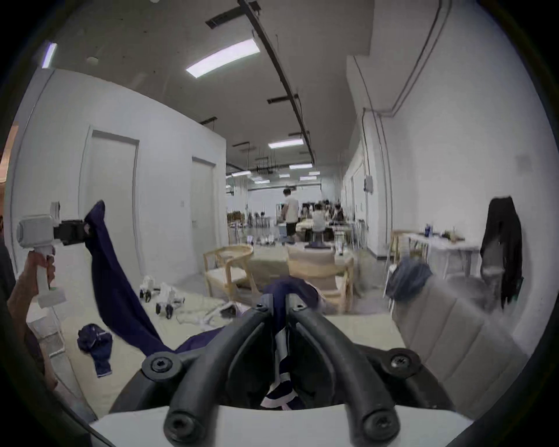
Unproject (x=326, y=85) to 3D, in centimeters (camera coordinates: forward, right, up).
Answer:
(414.2, 156.8, 465.0)

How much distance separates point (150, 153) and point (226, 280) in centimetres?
221.3

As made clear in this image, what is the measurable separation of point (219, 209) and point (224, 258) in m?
1.982

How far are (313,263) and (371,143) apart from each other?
327.5 centimetres

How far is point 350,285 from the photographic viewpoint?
1.415 metres

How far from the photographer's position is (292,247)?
1317mm

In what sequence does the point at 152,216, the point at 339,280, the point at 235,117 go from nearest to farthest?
the point at 339,280, the point at 152,216, the point at 235,117

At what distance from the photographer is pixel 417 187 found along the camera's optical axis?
7.519 ft

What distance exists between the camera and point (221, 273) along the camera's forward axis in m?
1.755

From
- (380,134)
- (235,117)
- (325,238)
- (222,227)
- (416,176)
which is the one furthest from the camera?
(235,117)

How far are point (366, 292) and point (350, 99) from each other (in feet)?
20.865

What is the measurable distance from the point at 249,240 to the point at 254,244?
0.425ft

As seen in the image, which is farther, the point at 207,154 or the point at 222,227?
the point at 222,227

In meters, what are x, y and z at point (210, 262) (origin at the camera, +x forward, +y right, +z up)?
(3.457, -1.560, -0.852)

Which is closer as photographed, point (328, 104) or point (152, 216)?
point (152, 216)

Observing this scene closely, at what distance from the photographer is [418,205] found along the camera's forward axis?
7.588 ft

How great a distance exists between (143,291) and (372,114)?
4.797 meters

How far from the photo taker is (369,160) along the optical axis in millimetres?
3293

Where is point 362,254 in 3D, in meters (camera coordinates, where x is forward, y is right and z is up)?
(3.755, 2.051, -0.747)

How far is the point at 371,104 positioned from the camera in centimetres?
278.7

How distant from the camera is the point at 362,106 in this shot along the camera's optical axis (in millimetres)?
3027

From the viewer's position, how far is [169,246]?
2.351 m

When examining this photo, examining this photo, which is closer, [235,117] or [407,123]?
[407,123]
